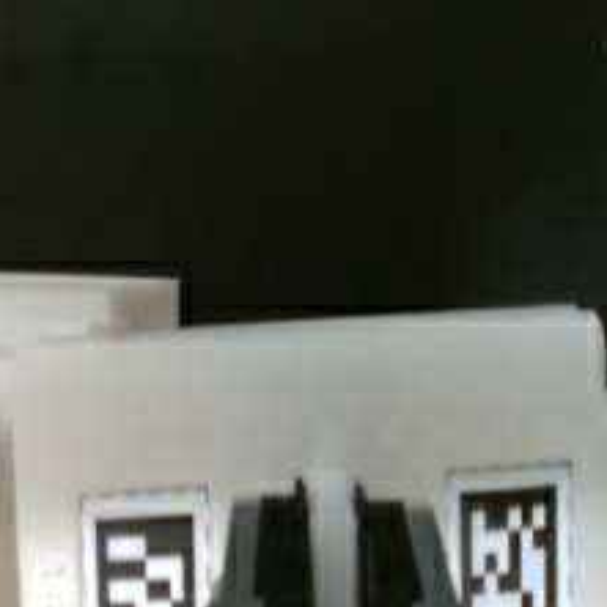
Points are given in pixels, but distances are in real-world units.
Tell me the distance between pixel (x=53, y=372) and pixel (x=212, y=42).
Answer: Close to 7.5cm.
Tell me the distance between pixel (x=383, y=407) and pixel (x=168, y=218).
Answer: Close to 7.9cm.
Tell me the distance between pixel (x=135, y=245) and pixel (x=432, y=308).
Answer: Close to 10.1cm.
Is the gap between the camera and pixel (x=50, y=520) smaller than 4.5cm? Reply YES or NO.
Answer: NO
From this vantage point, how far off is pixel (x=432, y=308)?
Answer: The depth is 14.9cm.
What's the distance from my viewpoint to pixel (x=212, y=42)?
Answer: The depth is 14.3cm.
